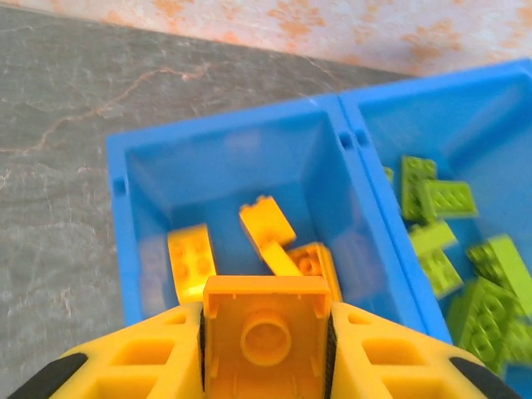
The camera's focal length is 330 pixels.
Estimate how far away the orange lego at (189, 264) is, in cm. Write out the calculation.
True span: about 3.1 cm
Edges: (172, 268), (213, 260)
Span in the image = sqrt((213 - 172)^2 + (268 - 260)^2) = 42 px
Depth = focal length * true span / span in the image = 330 * 3.1 / 42 = 24.4 cm
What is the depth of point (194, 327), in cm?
7.5
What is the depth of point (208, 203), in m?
0.30
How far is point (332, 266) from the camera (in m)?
0.26
